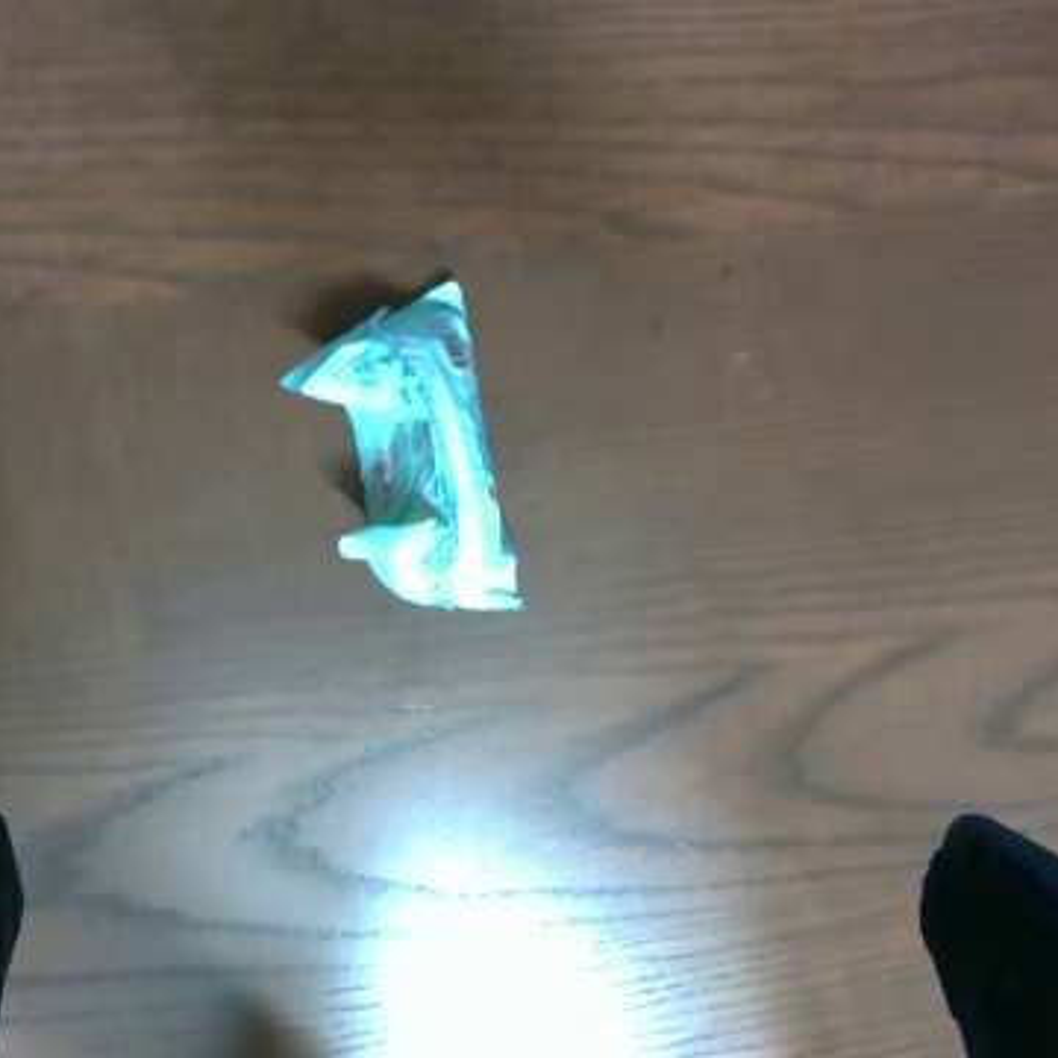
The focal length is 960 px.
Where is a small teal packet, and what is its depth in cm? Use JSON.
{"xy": [395, 368], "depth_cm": 36.4}
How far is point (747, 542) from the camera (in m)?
0.392
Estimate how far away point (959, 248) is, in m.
0.401
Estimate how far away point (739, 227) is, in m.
0.392
